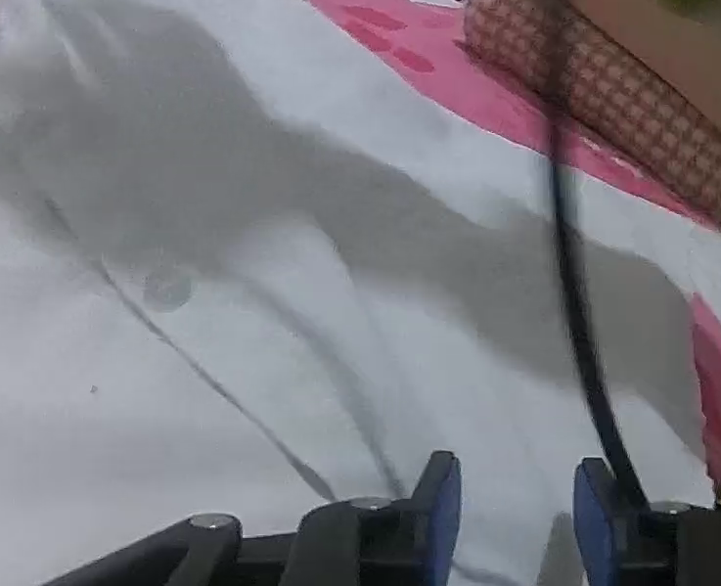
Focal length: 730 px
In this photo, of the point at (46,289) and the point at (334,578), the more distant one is the point at (46,289).
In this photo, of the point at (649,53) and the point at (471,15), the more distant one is the point at (471,15).
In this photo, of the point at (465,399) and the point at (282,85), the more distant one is the point at (282,85).
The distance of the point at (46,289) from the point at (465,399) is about 0.109 m.
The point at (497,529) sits 0.156 m from the camera.
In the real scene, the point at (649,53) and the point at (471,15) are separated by 0.136 m, point to point.
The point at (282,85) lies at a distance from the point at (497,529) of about 0.197 m.
